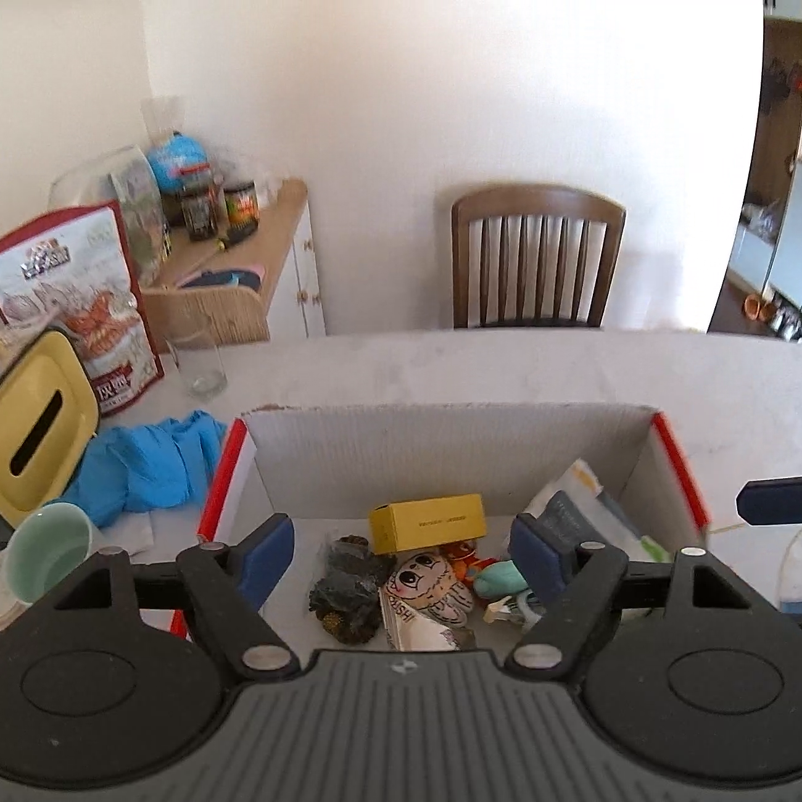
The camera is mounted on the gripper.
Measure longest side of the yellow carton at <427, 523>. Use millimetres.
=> 77 mm
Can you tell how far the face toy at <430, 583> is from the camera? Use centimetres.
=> 27 cm
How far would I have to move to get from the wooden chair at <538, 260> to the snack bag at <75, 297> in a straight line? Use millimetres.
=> 1038 mm
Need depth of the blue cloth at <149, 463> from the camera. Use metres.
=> 0.34 m
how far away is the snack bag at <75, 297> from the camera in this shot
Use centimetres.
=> 37 cm
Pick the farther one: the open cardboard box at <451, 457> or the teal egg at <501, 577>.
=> the open cardboard box
